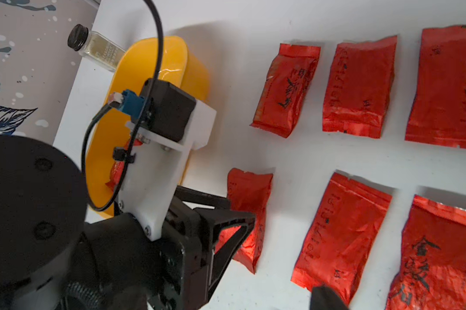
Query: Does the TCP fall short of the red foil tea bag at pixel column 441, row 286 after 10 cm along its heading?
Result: no
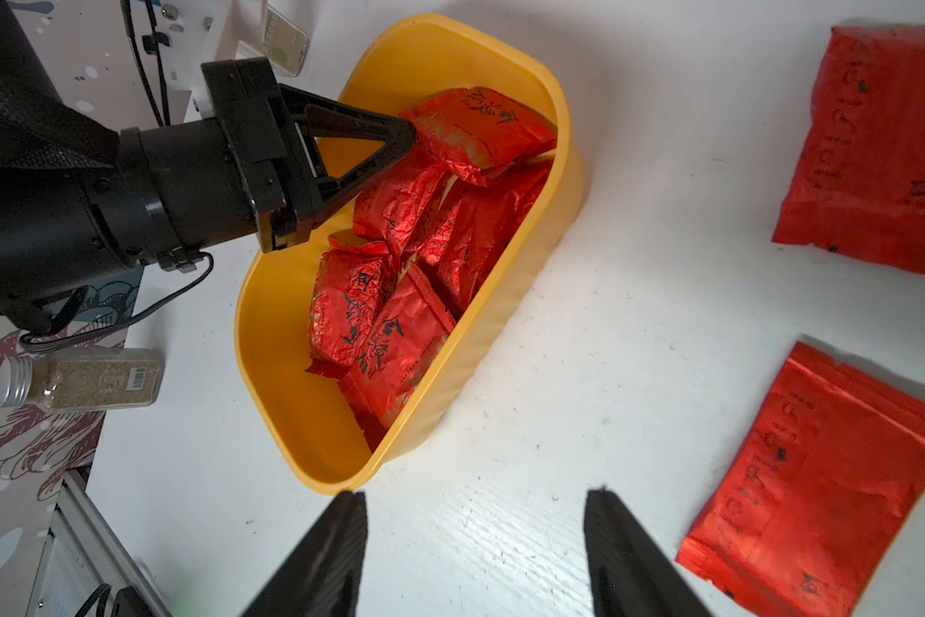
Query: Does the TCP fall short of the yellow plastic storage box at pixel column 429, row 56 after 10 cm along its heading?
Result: yes
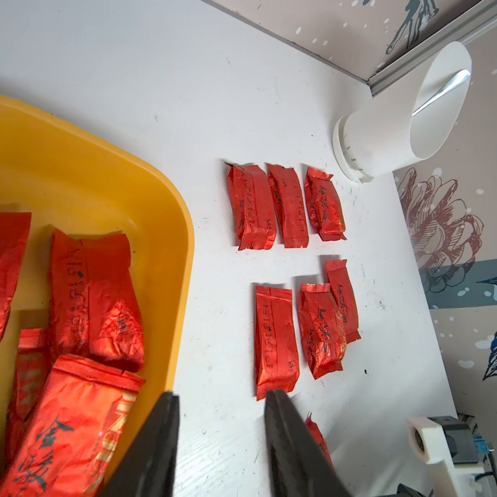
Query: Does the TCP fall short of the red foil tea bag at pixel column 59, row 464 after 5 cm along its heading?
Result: no
